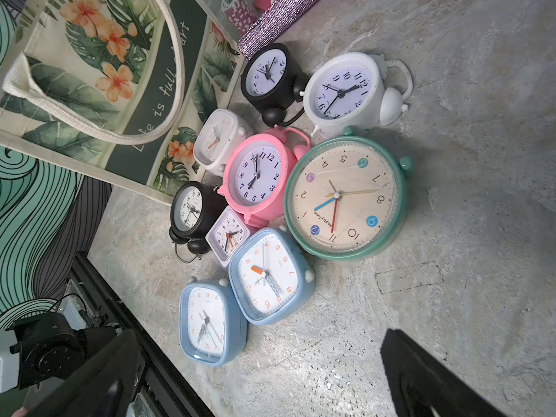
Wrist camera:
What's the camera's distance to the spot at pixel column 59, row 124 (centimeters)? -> 26.1
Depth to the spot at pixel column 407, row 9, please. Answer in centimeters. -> 31.7
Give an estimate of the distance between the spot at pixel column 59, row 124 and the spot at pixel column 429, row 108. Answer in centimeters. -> 41.4
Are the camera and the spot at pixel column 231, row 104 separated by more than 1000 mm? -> no
